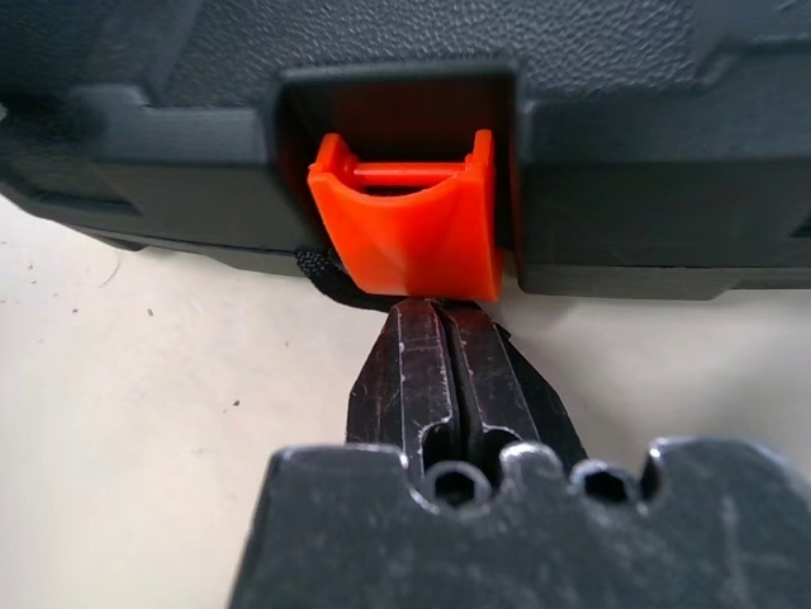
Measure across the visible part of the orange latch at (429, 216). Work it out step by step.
Real span: about 2.5 cm
Endpoints: (323, 218), (494, 215)
Span in the image = sqrt((494 - 323)^2 + (218 - 215)^2) = 171 px
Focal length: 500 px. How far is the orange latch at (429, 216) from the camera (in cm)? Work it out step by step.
Distance = focal length * real span / span in the image = 500 * 2.5 / 171 = 7.3 cm
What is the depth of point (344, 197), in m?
0.068
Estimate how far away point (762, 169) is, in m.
0.058
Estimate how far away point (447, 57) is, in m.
0.062
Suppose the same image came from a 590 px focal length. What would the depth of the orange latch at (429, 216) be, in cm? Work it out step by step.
Distance = focal length * real span / span in the image = 590 * 2.5 / 171 = 8.6 cm
